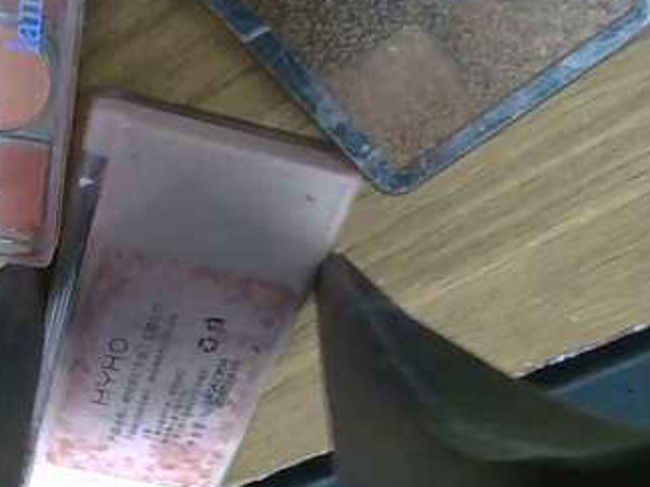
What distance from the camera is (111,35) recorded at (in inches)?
4.72

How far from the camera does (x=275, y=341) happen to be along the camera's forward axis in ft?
0.486

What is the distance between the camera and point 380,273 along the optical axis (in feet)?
0.514

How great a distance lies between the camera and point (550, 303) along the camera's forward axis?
0.167 meters

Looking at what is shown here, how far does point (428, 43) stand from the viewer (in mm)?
120

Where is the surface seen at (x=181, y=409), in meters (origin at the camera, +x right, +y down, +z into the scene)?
(-0.028, 0.033, 0.156)

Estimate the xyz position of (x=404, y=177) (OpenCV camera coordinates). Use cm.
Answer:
(1.3, -1.1, 13.2)

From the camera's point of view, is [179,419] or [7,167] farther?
[179,419]

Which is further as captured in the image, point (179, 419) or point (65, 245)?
point (179, 419)

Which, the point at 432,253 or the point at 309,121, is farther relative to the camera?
the point at 432,253

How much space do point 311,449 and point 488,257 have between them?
6.3cm

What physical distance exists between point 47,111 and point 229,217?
0.035 metres

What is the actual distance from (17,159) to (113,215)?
0.019m

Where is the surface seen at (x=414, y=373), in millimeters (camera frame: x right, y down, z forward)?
(10, 14, 92)

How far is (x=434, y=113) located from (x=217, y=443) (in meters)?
0.082

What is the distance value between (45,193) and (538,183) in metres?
0.088

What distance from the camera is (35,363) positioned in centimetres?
13.2

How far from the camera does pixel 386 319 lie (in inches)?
4.35

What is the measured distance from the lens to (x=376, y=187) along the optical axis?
133 millimetres

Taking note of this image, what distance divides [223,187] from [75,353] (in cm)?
4.5

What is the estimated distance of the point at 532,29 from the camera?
123 mm
